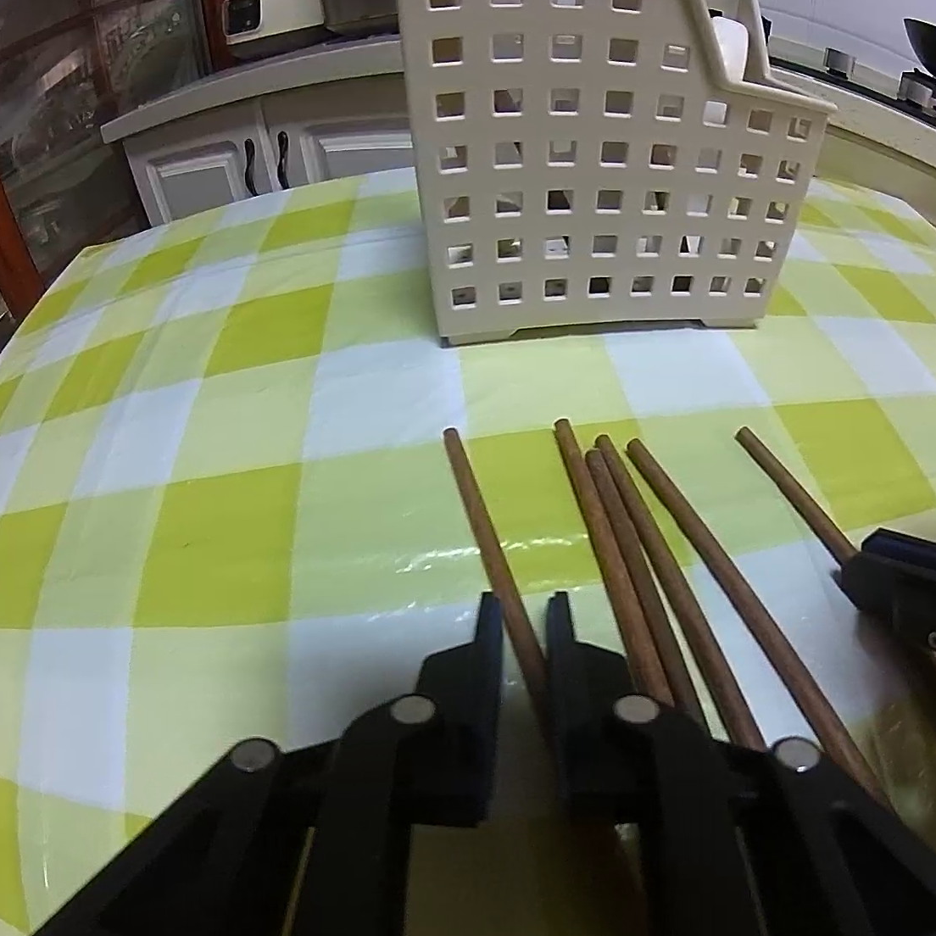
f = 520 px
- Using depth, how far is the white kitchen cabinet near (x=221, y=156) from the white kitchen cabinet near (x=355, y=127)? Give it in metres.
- 0.26m
